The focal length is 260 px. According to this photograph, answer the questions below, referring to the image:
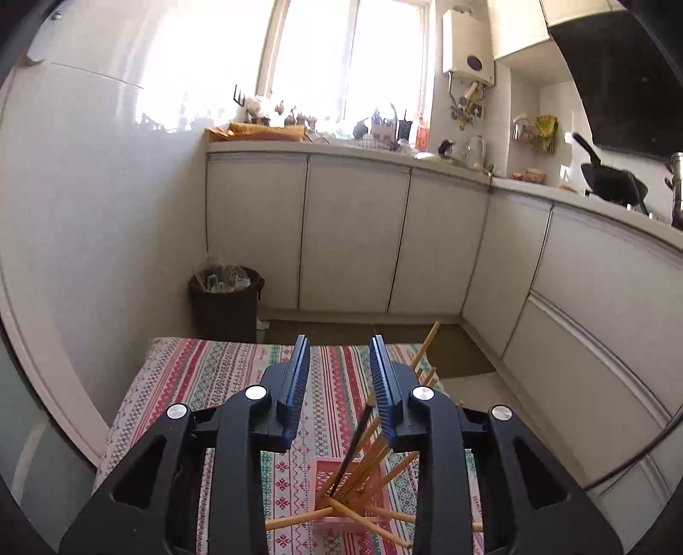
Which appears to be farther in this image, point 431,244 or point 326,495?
point 431,244

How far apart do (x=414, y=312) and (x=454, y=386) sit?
1.398 ft

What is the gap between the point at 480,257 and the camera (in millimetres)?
1092

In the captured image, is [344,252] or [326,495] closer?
[326,495]

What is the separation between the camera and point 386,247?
1.062 metres

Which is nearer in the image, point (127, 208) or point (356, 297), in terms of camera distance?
point (127, 208)

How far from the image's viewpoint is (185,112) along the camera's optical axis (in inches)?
23.20

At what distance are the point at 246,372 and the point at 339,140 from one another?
4.447ft

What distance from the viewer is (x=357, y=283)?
1.115m

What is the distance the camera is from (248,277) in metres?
0.960

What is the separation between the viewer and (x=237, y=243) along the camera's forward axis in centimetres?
99.0

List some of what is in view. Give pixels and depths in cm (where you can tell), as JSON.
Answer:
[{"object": "dark chopstick", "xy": [352, 448]}, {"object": "striped tablecloth", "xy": [205, 384], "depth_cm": 39.3}, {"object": "trash bin", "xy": [224, 299], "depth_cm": 79.1}, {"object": "pink basket", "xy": [326, 469], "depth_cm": 22.4}]

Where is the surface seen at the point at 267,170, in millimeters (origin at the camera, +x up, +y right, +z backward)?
(404, -274, -891)

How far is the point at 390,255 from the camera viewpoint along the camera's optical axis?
107.7 centimetres

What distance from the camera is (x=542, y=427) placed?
0.602m

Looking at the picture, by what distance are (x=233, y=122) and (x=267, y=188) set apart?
1.579ft

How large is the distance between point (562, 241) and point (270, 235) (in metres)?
1.056

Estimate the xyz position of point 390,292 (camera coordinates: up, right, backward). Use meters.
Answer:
(-0.058, 0.216, -1.149)
